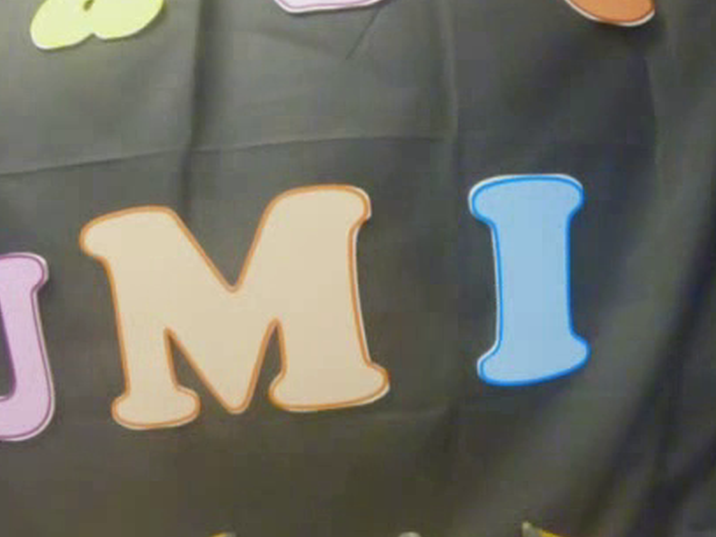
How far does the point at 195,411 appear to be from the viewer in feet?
2.309

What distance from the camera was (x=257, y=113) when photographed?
72.2 centimetres

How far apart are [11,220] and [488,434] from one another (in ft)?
2.477

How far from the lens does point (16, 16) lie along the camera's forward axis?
701 mm

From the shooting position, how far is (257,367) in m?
0.709

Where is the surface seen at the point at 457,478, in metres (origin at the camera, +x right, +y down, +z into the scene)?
(0.138, 0.331, 0.728)

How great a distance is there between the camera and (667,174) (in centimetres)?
75.4

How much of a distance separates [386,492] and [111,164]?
25.01 inches

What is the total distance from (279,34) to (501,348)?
0.582m

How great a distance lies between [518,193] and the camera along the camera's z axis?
73.2 centimetres

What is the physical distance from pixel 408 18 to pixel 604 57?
1.015 ft

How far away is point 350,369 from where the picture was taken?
717mm

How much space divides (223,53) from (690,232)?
28.61 inches

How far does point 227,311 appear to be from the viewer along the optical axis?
2.319 feet

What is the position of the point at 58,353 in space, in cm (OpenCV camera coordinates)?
(-41.2, 12.5, 68.9)

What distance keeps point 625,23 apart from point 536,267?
19.63 inches

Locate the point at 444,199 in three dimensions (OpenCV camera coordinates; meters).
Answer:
(0.113, -0.104, 0.730)

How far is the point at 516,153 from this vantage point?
73.8 centimetres
